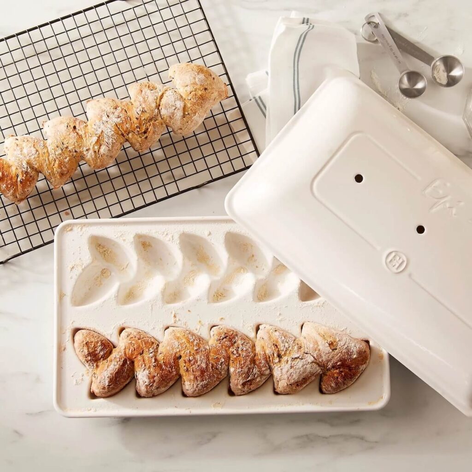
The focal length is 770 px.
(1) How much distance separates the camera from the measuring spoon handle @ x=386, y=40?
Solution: 957 mm.
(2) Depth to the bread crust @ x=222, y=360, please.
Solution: 893 mm.
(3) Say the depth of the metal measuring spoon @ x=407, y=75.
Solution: 953 mm.
